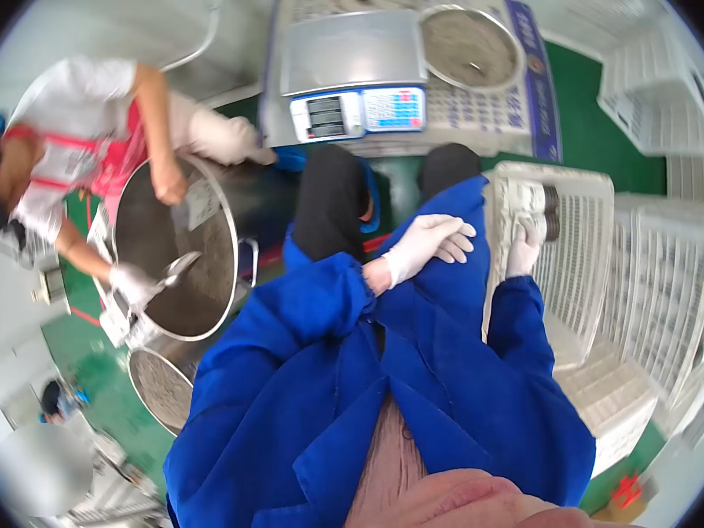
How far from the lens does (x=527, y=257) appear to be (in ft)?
1.498

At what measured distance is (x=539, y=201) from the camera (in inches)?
32.11

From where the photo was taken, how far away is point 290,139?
1.886ft

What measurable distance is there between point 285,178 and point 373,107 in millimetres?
414

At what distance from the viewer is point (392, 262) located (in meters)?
0.386

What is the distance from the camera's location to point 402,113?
500 mm

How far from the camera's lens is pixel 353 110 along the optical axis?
1.661 ft

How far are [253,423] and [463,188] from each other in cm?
45.8

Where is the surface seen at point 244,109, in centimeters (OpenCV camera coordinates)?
(-38.2, -55.4, 79.2)

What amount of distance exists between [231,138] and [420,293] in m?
0.532

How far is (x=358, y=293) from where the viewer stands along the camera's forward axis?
1.225ft

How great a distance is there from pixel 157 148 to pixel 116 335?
2.698 feet

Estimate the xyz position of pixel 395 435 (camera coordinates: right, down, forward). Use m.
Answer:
(0.042, 0.161, 0.215)

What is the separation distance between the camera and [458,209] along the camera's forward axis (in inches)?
16.63

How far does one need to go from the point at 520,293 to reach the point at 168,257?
104.4 centimetres

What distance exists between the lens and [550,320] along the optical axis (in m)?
0.900

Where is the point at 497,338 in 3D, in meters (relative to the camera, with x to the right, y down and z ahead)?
(0.284, 0.145, 0.460)

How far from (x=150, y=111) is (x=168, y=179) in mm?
172
